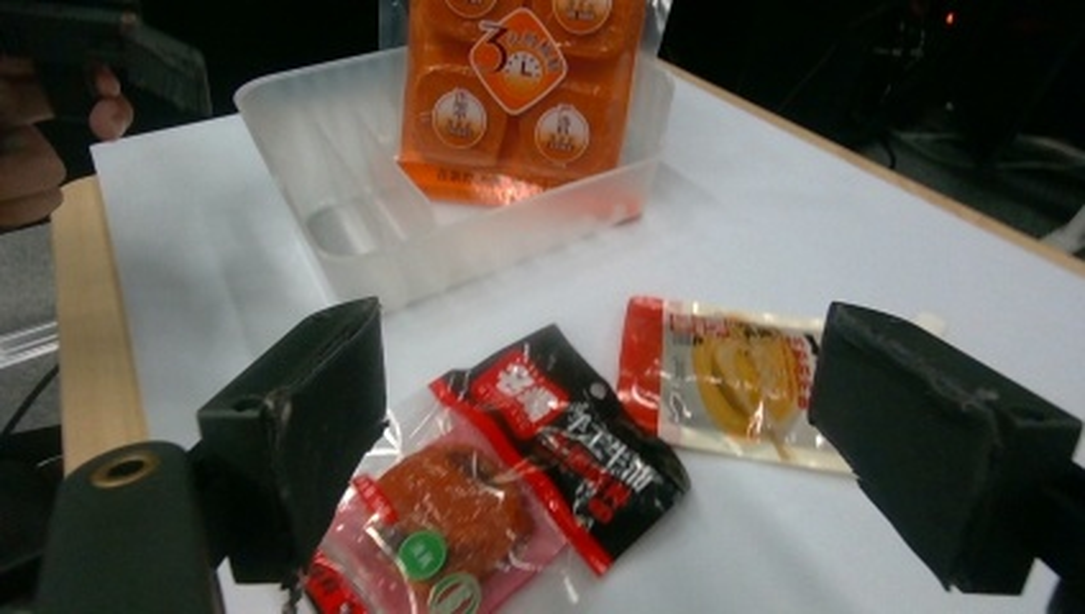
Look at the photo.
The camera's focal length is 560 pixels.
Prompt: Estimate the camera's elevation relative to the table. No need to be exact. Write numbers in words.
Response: twenty-three centimetres

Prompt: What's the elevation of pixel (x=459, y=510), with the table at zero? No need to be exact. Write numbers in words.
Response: two centimetres

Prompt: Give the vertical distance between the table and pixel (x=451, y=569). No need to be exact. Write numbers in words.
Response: two centimetres

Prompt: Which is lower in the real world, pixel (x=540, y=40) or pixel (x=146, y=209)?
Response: pixel (x=146, y=209)

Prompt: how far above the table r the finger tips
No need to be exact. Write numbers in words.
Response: fourteen centimetres

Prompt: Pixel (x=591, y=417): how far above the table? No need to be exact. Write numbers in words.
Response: two centimetres

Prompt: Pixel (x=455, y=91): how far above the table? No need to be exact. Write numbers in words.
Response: seven centimetres

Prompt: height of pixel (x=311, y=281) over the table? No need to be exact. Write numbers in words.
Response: zero centimetres

